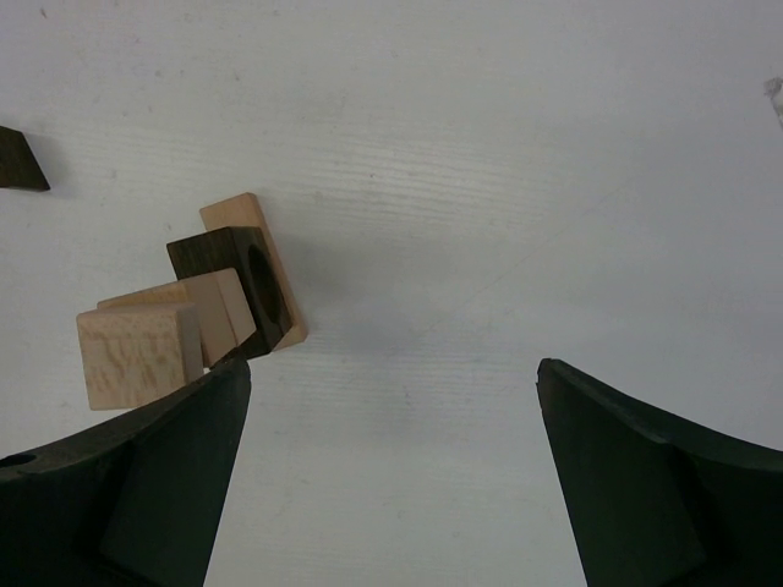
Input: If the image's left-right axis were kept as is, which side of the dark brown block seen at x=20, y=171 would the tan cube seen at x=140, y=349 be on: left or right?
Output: Right
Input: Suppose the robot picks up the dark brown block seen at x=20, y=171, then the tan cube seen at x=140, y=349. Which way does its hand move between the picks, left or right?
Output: Right
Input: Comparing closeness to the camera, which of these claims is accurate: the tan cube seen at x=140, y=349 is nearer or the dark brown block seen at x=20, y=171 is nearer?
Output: The tan cube is nearer
